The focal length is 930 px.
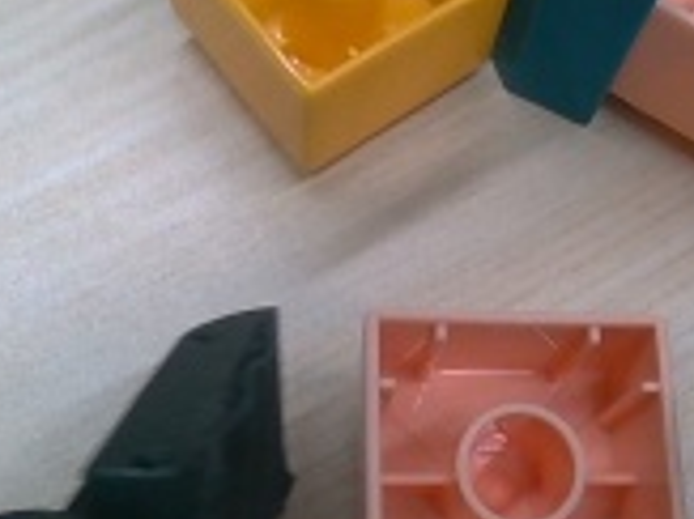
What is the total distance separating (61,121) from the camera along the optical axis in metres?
0.130

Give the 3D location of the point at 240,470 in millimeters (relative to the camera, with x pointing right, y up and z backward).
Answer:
(-9, -18, -79)

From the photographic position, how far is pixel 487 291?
0.122 metres

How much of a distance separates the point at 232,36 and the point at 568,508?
70mm

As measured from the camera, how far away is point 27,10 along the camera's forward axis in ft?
0.449

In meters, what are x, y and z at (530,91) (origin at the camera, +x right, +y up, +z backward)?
(0.026, 0.023, -0.131)

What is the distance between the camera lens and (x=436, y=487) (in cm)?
8.9

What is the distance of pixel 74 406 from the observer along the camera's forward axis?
0.376ft

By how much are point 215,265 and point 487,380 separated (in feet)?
0.128

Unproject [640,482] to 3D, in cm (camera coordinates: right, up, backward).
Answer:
(2.9, -2.2, -8.6)

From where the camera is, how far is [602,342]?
0.299 ft

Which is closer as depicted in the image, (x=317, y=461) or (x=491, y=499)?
(x=491, y=499)

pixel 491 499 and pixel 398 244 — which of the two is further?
pixel 398 244

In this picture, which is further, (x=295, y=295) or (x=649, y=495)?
(x=295, y=295)

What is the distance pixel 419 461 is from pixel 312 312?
2.8 cm

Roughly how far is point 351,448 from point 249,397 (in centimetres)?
3.4

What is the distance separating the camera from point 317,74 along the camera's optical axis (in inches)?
4.98

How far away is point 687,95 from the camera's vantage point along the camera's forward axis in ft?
0.391

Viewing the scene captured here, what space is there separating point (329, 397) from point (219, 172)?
3.5cm

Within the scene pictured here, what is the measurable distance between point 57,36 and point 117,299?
0.133 feet

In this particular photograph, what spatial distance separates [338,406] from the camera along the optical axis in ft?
0.378
